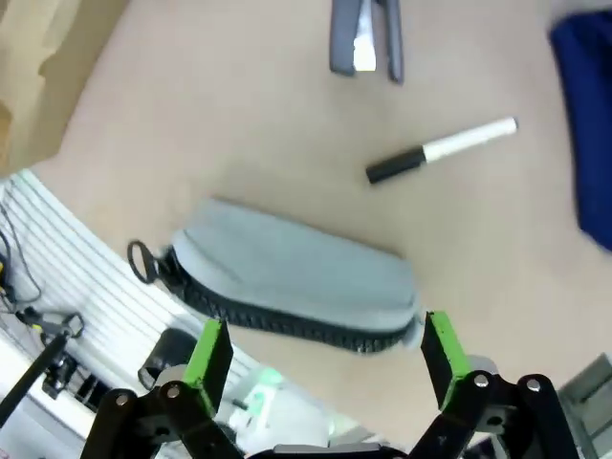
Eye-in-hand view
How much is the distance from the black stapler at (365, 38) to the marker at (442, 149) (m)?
~0.108 m.
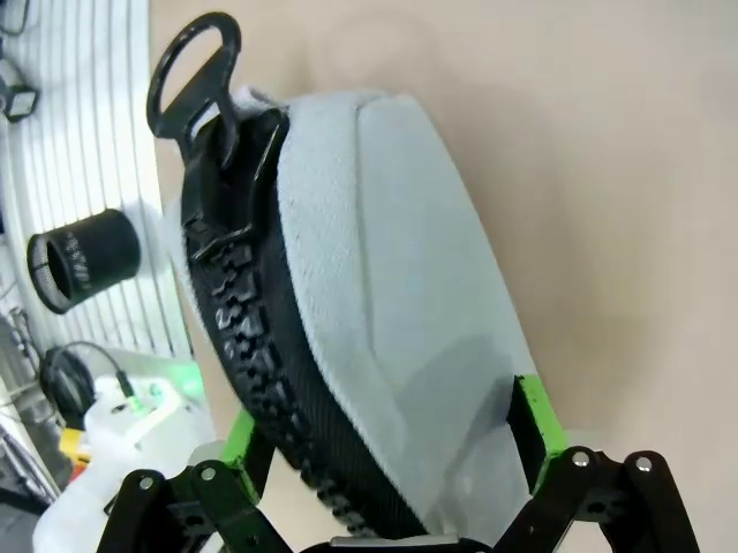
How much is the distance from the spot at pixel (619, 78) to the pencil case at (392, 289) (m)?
~0.118 m.
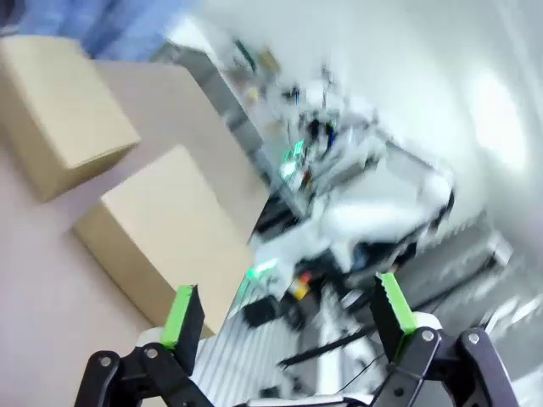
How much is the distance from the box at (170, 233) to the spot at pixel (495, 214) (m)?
~3.397 m.
